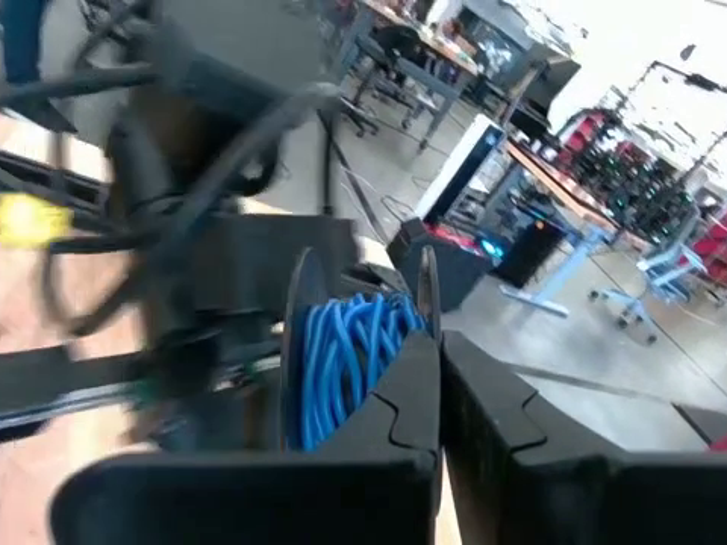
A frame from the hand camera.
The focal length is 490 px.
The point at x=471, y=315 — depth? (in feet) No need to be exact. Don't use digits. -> Nine feet
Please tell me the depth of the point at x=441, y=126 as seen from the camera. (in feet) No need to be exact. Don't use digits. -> Eighteen feet
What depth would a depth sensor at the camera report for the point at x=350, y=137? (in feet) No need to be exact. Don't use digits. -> Fourteen feet
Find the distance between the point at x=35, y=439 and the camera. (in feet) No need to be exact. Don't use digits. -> One foot
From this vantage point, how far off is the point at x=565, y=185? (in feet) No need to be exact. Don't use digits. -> Eleven feet
